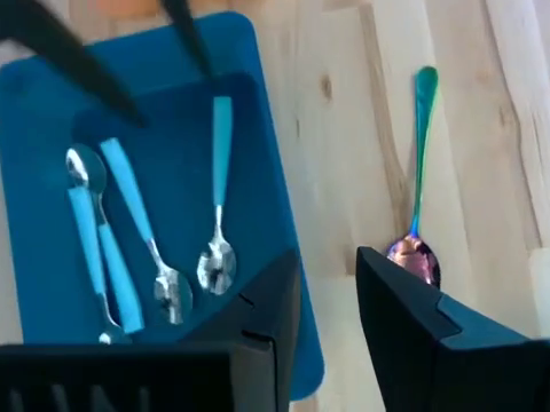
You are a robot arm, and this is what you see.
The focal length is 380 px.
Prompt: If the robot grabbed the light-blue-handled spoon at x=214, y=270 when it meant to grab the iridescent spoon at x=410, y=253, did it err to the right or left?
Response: left

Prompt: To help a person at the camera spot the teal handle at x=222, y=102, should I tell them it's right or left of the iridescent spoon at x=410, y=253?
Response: left

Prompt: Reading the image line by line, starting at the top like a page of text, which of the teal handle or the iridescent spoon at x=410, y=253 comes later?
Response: the iridescent spoon

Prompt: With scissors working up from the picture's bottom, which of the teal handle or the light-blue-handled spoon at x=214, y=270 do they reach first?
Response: the light-blue-handled spoon

